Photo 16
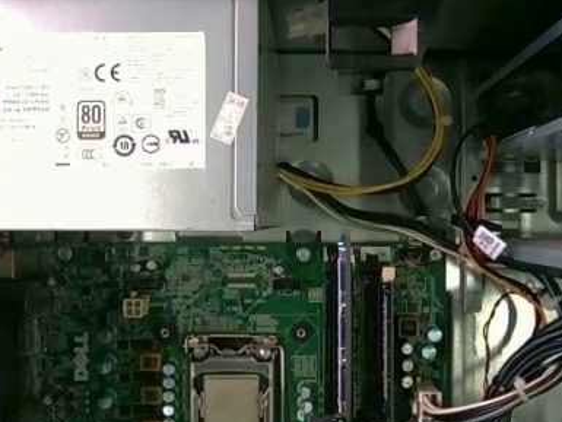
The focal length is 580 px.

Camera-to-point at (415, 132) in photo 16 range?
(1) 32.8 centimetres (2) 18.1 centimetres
(1)
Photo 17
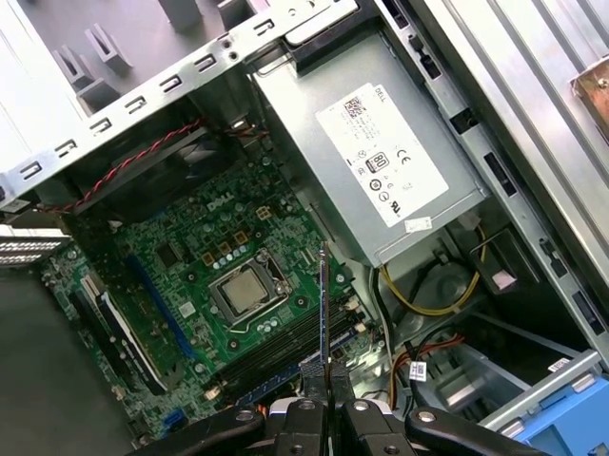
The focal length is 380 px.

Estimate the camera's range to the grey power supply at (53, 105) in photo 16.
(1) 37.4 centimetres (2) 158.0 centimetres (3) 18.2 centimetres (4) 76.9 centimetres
(3)
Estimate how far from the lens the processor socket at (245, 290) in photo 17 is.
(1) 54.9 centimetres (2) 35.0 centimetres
(2)
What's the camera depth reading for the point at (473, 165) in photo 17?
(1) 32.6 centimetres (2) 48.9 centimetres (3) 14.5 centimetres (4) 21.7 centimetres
(4)
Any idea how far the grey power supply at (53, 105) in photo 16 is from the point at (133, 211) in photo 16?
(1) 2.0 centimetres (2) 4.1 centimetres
(2)
